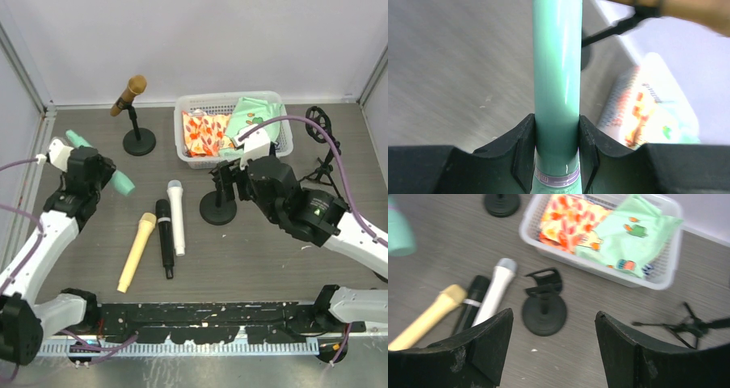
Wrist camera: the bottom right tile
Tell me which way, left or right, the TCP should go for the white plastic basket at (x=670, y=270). right
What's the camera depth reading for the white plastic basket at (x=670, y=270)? 0.373 m
